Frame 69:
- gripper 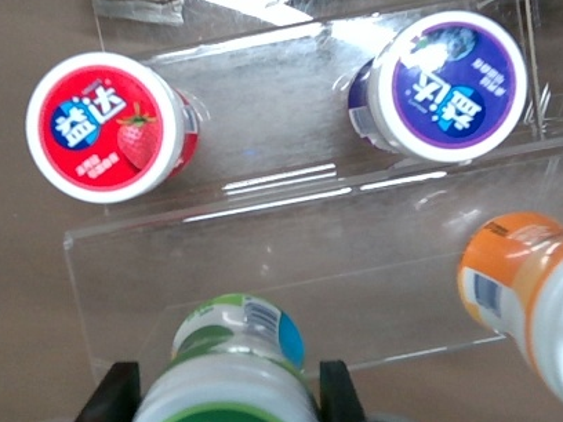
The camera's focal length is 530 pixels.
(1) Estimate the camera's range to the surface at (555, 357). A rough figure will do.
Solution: Roughly 14 centimeters.
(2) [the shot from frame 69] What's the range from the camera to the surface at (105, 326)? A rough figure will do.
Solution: Roughly 22 centimeters.
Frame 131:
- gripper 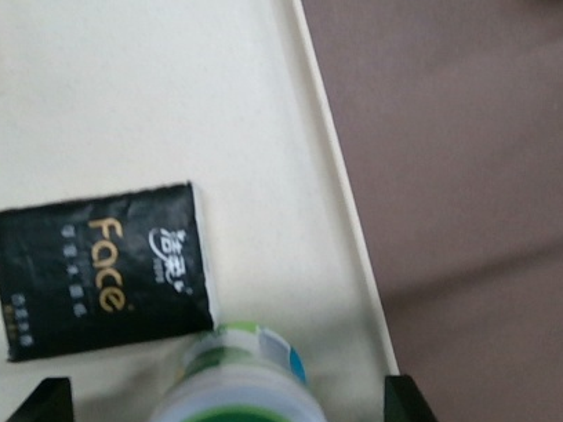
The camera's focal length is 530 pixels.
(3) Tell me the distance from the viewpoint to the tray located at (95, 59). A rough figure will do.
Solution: Roughly 21 centimeters.
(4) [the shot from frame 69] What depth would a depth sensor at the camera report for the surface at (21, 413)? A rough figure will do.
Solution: Roughly 37 centimeters.
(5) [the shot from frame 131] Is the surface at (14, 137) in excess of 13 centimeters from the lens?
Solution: Yep.
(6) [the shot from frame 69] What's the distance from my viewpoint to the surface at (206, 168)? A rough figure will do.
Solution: Roughly 36 centimeters.
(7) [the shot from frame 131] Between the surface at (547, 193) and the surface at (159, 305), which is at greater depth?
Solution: The surface at (547, 193).
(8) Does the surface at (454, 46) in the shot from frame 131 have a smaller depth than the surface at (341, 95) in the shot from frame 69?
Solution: Yep.
